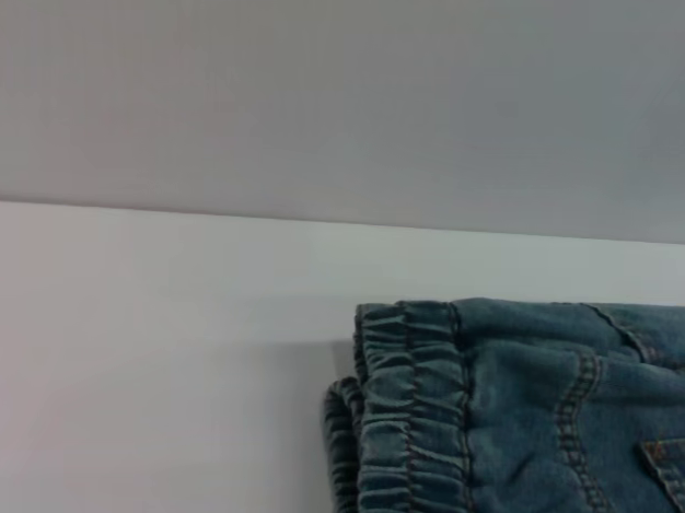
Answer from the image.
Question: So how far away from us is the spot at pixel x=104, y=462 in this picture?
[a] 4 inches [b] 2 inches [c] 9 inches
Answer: c

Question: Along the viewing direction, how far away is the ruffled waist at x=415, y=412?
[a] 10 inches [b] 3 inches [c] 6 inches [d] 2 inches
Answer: a

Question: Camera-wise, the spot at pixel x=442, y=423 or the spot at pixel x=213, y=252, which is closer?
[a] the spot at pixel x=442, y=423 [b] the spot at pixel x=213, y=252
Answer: a

